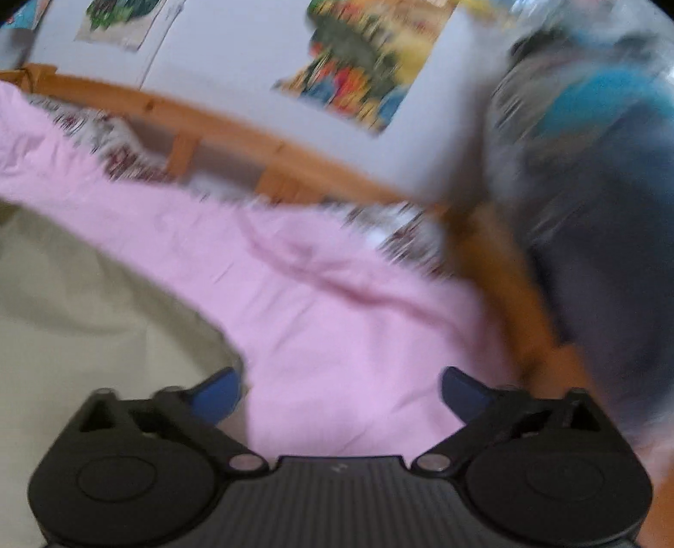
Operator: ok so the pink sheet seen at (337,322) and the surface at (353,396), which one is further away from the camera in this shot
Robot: The pink sheet seen at (337,322)
